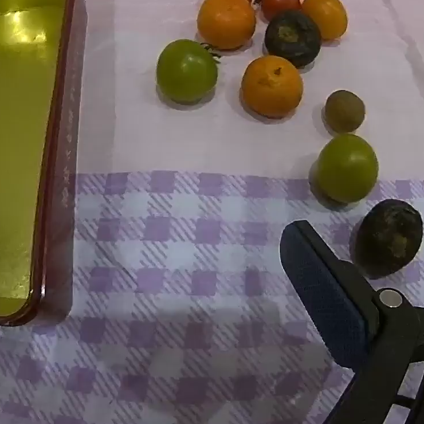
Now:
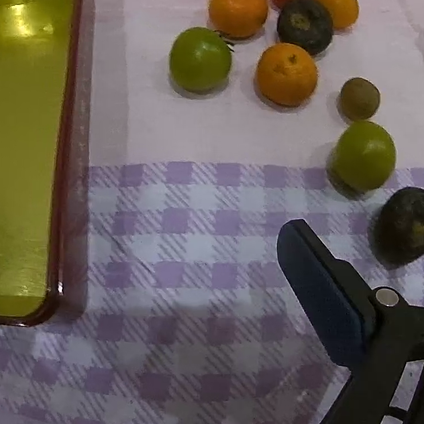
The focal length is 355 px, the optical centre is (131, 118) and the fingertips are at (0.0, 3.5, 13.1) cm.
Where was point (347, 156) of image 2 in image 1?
[330, 168]
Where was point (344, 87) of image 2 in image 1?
[329, 100]
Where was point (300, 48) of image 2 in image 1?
[286, 61]
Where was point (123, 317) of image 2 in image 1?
[105, 320]
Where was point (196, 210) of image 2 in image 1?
[178, 218]
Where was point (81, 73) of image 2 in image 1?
[70, 83]
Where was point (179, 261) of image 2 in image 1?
[160, 268]
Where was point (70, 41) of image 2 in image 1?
[59, 51]
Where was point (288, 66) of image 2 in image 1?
[273, 79]
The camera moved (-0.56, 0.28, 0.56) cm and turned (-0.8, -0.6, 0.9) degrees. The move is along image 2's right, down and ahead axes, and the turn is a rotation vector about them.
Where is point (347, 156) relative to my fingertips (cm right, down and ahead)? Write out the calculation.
Same point in image 1: (330, 168)
Lens distortion: too large to triangulate
Depth by eye ≈ 15.4 cm
Right of the camera ≈ 10.9 cm
Down from the camera ≈ 1.9 cm
From the fingertips = (right, down, depth) - fingertips = (10.9, 1.9, 15.4) - (0.0, 3.5, 13.1) = (10.9, -1.6, 2.3) cm
Between the fingers? no
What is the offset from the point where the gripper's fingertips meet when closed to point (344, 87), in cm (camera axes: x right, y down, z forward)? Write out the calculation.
Same point in image 1: (329, 100)
Lens distortion: too large to triangulate
Depth by eye ≈ 18.6 cm
Right of the camera ≈ 12.9 cm
Down from the camera ≈ -1.9 cm
From the fingertips = (right, down, depth) - fingertips = (12.9, -1.9, 18.6) - (0.0, 3.5, 13.1) = (12.9, -5.4, 5.5) cm
Between the fingers? no
